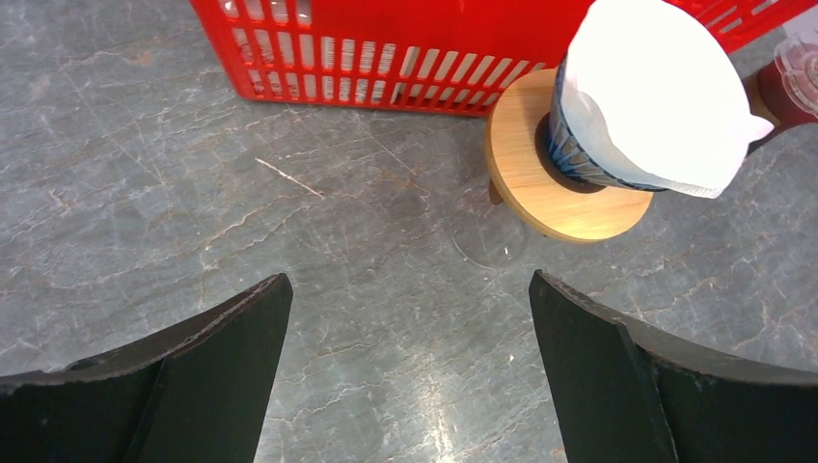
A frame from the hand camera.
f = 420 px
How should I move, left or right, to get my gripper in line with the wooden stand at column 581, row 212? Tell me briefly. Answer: Right for the wooden stand.
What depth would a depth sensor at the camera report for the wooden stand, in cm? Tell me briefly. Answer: I'd say 25.6 cm.
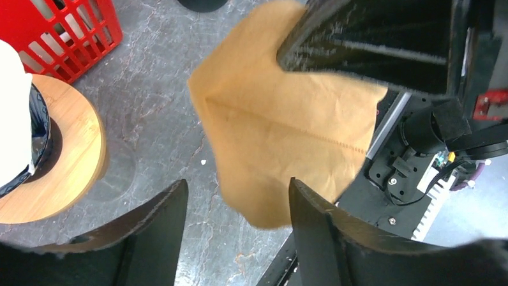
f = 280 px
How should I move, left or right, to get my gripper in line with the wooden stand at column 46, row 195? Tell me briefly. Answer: Left for the wooden stand at column 46, row 195.
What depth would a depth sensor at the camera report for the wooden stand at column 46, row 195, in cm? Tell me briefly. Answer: I'd say 21.1 cm.
